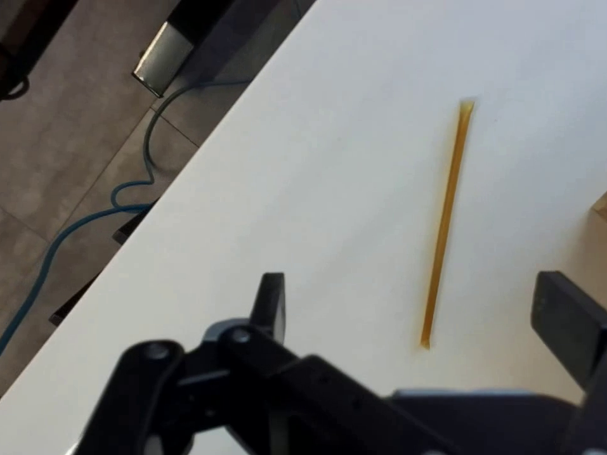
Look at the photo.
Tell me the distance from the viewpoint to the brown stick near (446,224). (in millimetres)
Around 290 millimetres.
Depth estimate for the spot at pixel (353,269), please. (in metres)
Roughly 0.303 metres.
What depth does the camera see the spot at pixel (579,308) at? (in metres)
Somewhere near 0.129 metres.
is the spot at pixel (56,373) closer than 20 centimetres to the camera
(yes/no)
No.
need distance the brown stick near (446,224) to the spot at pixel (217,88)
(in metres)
0.951 metres or so.
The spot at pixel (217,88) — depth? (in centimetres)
It's 113.0 centimetres away.
